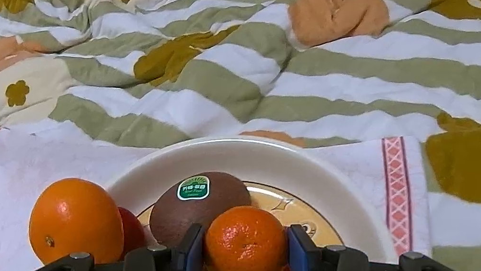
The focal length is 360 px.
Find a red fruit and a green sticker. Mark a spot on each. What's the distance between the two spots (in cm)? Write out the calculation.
Red fruit: pixel (133, 232), depth: about 20.8 cm
Green sticker: pixel (193, 188), depth: about 20.0 cm
Difference in the image plane: about 4.9 cm
Depth difference = 20.8 - 20.0 = 0.8 cm
Straight-line distance = sqrt(difference in the image plane^2 + depth difference^2) = sqrt(4.9^2 + 0.8^2) = 5.0 cm
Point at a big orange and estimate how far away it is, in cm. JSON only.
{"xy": [75, 221], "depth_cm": 16.3}
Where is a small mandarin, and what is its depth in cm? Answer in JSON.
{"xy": [246, 247], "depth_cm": 12.5}
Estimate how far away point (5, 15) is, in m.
0.878
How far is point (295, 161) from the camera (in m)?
0.224
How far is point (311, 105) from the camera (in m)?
0.563
